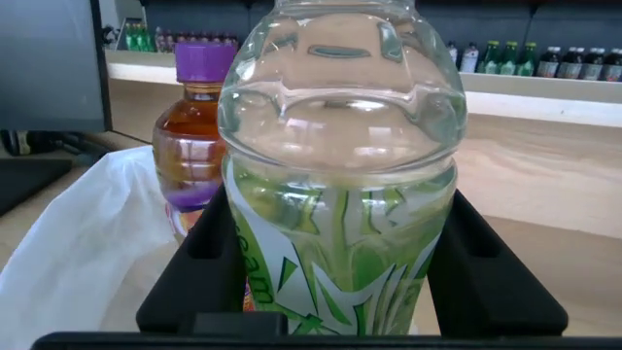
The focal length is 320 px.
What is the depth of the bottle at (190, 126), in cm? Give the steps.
Real size ≈ 10.5 cm
Opposite edges: (178, 240), (199, 43)
Apparent size = √((199 − 178)² + (240 − 43)²) = 198 px
Depth = focal length × real size / apparent size = 320 × 10.5 / 198 = 17.0 cm
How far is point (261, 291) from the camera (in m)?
0.09
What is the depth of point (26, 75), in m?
0.37
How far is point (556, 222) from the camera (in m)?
0.41
